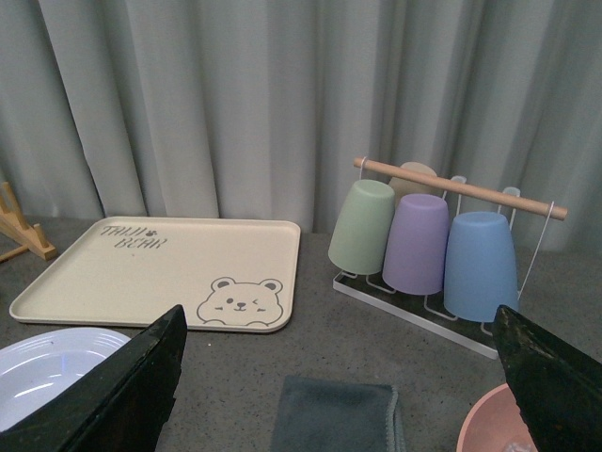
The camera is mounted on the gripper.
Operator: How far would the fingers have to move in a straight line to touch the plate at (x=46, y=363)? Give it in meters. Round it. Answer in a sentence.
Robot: Measured at the fingertips, my distance to the plate at (x=46, y=363) is 0.44 m.
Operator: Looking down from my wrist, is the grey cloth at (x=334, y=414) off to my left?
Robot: no
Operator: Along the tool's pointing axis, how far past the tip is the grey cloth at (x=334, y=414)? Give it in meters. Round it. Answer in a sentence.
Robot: The remaining forward travel before the fingers are even with the grey cloth at (x=334, y=414) is 0.15 m.
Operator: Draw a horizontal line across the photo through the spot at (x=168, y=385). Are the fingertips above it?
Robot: Yes.
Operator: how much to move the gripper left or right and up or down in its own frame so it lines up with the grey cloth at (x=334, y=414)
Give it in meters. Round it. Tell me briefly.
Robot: Move 0.02 m right and 0.27 m down.
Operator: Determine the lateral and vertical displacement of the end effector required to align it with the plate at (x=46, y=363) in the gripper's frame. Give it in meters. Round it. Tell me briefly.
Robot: Move 0.29 m left and 0.26 m down.
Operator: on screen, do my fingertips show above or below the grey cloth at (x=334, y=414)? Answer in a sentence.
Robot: In the 2D image, the fingertips are above the grey cloth at (x=334, y=414).
